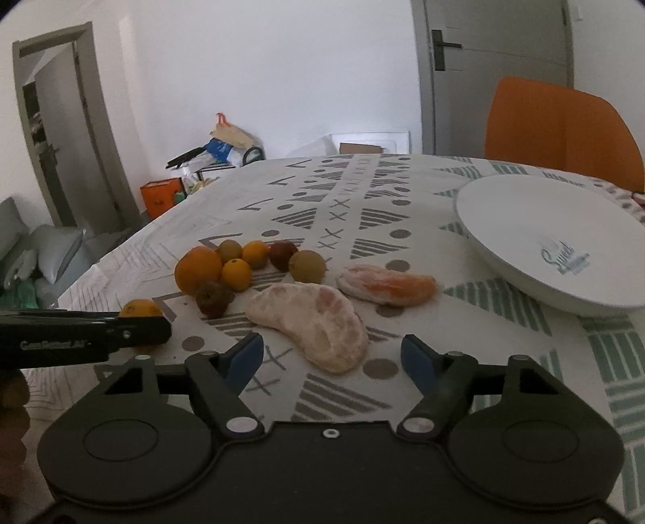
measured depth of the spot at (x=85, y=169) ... 194.1 cm.
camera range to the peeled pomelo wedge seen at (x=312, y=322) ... 17.5 cm.
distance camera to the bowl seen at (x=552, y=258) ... 20.3 cm.
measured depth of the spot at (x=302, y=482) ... 4.1 cm.
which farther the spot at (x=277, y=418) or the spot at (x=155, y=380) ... The spot at (x=277, y=418).
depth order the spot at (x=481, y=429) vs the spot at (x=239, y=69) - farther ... The spot at (x=239, y=69).
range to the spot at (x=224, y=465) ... 4.3 cm.
